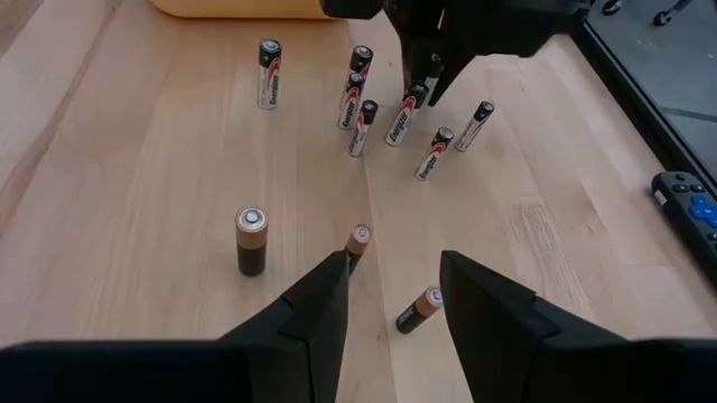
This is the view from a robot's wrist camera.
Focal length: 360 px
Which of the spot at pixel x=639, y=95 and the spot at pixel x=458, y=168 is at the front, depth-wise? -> spot at pixel x=458, y=168
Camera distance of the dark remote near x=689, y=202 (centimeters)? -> 28.8
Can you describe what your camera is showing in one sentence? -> Two black gripper fingers reach over a light wooden table where batteries stand upright in a scattered arrangement, with another black robotic part at the top and part of a dark remote at the right edge.
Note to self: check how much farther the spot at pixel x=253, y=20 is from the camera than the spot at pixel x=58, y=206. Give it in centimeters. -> 13.0
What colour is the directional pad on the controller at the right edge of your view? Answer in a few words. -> Bright blue
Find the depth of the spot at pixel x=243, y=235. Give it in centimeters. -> 15.5
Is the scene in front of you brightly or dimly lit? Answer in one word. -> Brightly
